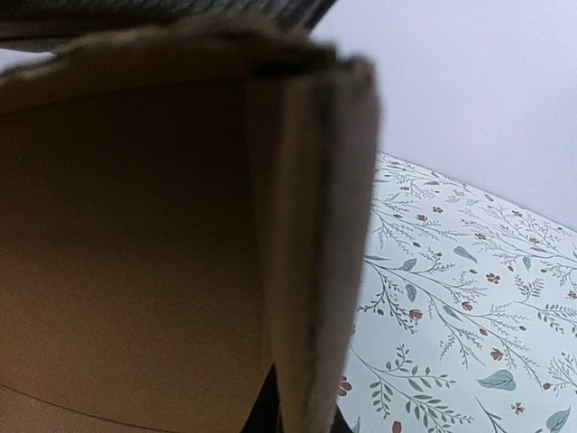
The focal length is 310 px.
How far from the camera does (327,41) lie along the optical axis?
0.585 m

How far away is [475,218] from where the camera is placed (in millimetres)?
367

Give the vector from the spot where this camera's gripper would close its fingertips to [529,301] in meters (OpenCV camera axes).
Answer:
(0.233, 0.032, 0.136)

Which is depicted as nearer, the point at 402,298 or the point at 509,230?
the point at 402,298

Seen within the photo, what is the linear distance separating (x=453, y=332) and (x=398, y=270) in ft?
0.282

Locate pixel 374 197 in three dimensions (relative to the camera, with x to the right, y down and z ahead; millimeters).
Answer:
(117, -24, 414)

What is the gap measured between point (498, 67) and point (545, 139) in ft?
0.436

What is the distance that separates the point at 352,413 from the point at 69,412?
19.6cm

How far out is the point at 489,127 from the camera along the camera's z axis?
410 mm

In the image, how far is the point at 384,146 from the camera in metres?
0.580

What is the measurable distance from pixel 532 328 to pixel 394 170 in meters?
0.356

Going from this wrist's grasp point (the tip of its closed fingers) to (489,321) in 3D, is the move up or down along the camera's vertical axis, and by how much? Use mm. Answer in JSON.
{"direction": "down", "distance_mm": 39}

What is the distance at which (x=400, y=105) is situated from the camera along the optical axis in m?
0.522

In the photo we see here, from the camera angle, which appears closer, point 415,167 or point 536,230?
point 536,230

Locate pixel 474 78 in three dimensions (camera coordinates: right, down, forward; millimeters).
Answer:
(297, -220, 399)

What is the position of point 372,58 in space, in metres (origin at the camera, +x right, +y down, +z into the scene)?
(0.160, -0.301, 0.526)

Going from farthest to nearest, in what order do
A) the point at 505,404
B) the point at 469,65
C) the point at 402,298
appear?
the point at 469,65
the point at 402,298
the point at 505,404

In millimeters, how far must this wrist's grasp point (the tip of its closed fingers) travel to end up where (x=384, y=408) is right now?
113

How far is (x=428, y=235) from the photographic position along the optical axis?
33.1 centimetres

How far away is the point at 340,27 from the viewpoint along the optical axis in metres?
0.550

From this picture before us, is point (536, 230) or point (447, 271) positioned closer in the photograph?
point (447, 271)

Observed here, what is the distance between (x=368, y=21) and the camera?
49.9 centimetres

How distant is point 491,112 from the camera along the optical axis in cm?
39.8

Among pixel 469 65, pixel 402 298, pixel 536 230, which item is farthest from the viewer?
pixel 469 65

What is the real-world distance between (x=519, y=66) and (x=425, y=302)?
15.32 inches

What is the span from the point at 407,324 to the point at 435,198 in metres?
0.254
